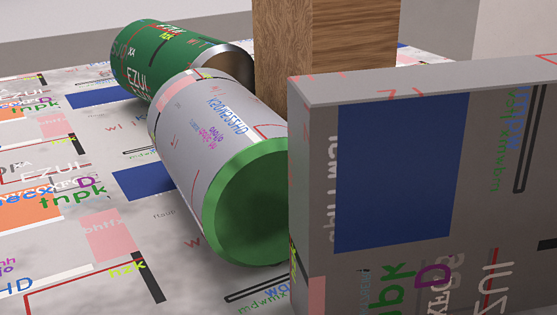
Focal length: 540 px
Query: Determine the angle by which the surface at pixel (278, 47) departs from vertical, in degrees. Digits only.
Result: 0
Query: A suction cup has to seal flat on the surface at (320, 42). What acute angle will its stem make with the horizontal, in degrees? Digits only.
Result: 0
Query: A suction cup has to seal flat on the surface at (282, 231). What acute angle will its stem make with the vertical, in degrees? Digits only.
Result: 90
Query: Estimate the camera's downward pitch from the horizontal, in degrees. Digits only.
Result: 27
